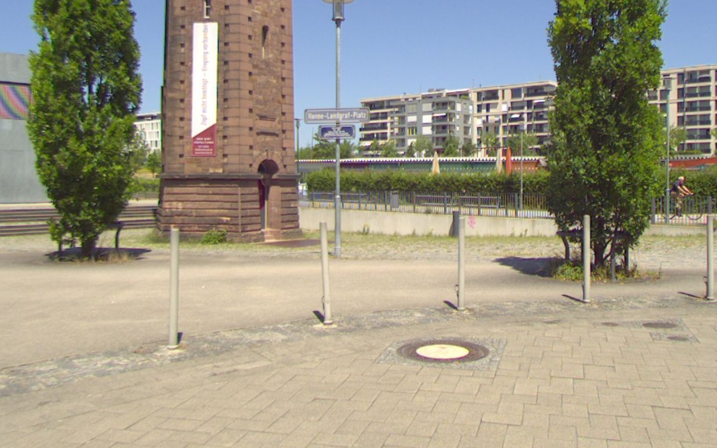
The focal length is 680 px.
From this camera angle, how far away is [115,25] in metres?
11.8

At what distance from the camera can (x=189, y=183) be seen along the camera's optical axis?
2678cm

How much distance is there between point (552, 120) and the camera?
30.9 ft

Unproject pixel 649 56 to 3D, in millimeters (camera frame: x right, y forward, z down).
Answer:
(4057, 9123, -2247)

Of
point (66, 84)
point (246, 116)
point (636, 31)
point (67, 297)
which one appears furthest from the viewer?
point (246, 116)

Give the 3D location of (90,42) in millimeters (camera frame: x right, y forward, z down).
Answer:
(-4611, 11789, -3038)

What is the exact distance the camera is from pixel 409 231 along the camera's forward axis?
29081mm

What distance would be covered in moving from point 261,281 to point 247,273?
34.4 inches

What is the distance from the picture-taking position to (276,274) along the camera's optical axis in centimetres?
1003

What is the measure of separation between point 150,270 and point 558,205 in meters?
6.19

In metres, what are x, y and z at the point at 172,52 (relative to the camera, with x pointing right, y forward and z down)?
(-7.29, 26.69, -6.50)

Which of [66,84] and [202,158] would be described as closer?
[66,84]

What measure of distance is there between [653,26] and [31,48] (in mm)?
10130

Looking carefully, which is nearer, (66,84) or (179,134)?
(66,84)

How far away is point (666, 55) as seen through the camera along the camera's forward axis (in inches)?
354

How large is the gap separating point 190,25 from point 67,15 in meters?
16.0

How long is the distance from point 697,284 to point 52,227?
33.5 feet

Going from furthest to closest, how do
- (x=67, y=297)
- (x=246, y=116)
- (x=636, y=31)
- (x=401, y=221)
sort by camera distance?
(x=401, y=221) > (x=246, y=116) > (x=636, y=31) > (x=67, y=297)

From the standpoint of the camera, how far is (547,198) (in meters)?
10.0

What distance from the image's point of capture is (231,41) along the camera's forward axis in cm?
2631

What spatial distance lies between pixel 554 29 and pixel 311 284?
16.5ft

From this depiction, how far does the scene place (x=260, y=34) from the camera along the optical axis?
27.1 metres

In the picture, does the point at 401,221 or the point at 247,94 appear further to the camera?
the point at 401,221
